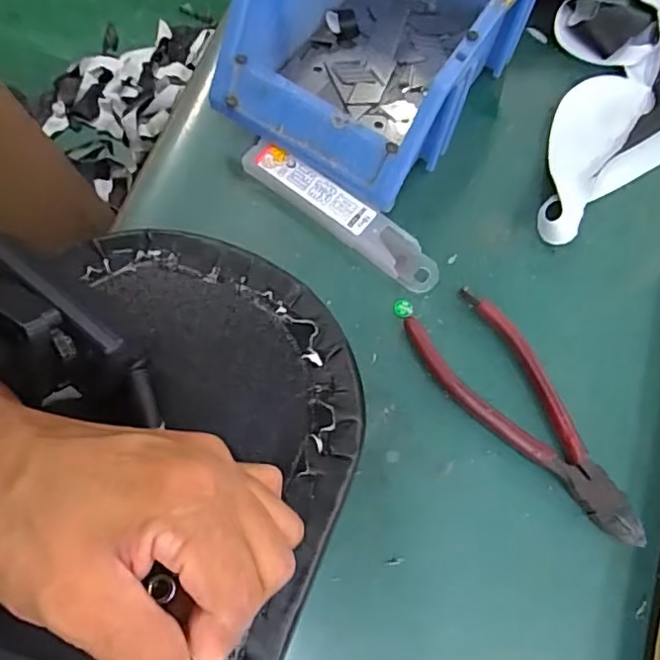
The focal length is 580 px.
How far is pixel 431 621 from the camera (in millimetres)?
268

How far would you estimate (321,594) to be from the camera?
10.48 inches

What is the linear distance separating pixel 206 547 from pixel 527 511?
0.179 meters

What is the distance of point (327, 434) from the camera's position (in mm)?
244

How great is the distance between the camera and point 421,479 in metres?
0.291

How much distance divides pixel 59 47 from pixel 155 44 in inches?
8.39

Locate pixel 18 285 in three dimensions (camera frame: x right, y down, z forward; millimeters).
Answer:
(-114, -16, 224)

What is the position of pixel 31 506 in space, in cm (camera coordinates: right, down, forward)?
(-8.3, 5.0, 16.5)

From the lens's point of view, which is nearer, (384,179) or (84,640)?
(84,640)

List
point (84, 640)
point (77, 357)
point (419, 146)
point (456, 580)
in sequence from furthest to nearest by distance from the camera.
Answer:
point (419, 146), point (456, 580), point (77, 357), point (84, 640)

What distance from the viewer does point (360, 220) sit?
328 mm

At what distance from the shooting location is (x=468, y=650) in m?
0.264

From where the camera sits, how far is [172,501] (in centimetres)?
17.3

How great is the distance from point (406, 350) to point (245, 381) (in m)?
0.102

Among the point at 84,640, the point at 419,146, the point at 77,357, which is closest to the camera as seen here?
the point at 84,640

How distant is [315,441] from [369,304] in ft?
0.342

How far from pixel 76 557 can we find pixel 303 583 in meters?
0.093

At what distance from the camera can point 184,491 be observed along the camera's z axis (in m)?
0.174

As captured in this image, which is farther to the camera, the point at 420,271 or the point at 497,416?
the point at 420,271

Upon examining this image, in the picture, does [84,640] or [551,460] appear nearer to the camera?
[84,640]

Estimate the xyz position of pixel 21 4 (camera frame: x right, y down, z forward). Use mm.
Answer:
(-655, -690, 1337)

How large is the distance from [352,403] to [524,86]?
25.9 cm

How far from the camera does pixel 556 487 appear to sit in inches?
11.30
